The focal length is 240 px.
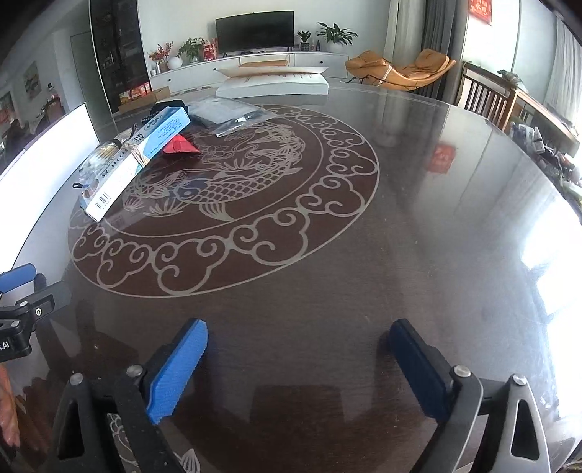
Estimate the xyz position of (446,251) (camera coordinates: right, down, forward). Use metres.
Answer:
(0.108, 0.009, 0.137)

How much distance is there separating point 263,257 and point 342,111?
0.27m

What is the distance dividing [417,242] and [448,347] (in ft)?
0.24

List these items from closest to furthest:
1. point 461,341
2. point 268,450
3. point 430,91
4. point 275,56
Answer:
point 268,450, point 461,341, point 430,91, point 275,56

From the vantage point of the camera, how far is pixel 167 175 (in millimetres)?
209

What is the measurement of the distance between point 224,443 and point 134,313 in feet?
0.30

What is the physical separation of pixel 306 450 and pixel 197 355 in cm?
6.8

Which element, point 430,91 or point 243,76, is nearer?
point 243,76

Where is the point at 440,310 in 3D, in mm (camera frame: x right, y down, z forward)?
(86, 41, 110)

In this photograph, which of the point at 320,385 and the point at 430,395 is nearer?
the point at 430,395

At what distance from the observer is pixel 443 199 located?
17.5 centimetres

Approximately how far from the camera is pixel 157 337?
0.351 feet

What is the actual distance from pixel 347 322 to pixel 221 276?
3.00 inches

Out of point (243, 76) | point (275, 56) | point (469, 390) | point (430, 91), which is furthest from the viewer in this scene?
point (275, 56)

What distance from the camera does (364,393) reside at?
0.09 m

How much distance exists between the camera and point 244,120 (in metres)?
0.26

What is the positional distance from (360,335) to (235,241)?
3.71 inches

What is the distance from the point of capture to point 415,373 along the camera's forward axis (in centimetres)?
7.3

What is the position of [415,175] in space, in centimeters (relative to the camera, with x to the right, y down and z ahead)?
(11.8, -6.1, 19.7)

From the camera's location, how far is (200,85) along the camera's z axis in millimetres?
2276

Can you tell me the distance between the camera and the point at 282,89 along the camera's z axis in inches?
13.76

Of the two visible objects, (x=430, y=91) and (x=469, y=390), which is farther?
(x=430, y=91)

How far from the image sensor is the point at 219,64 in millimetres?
2095
